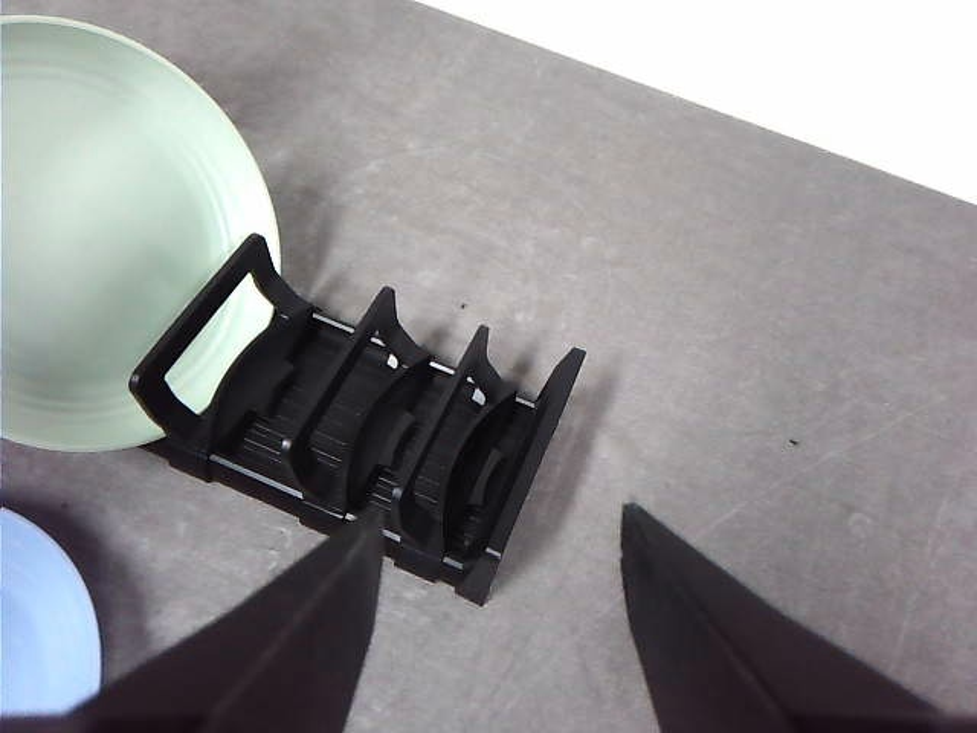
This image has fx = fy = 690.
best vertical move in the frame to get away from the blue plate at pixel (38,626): up
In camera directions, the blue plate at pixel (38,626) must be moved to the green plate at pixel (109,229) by 0.9 cm right, 18.8 cm up and 4.2 cm forward.
